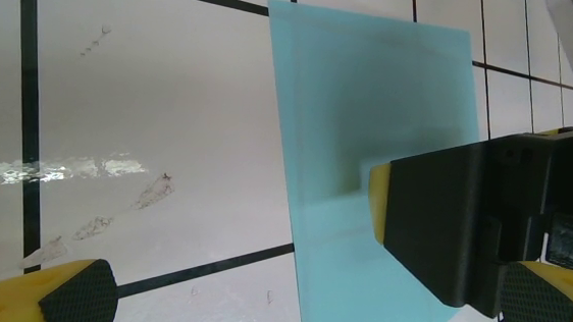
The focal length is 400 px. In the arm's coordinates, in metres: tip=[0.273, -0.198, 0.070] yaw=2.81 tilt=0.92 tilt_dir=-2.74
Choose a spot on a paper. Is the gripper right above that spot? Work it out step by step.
Paper: pixel (376, 90)
Where the gripper would land: (181, 245)
Gap right in the image ~ 0.109 m
Gap up in the image ~ 0.069 m
Image right, in the arm's axes = (cos(yaw), sin(yaw)) = (cos(2.81), sin(2.81)) = (-0.946, 0.326)
Image up, in the arm's axes = (-sin(yaw), cos(yaw)) = (-0.326, -0.946)
Move = gap right * image right + gap up * image up = 0.109 * (-0.946, 0.326) + 0.069 * (-0.326, -0.946) = (-0.126, -0.030) m
Target = tip + move = (0.273, -0.198) + (-0.126, -0.030) = (0.147, -0.228) m
Length of the move = sqrt((-0.126)**2 + (-0.030)**2) = 0.130 m
Lined up (within 0.02 m)? 0.130 >= 0.02, so no
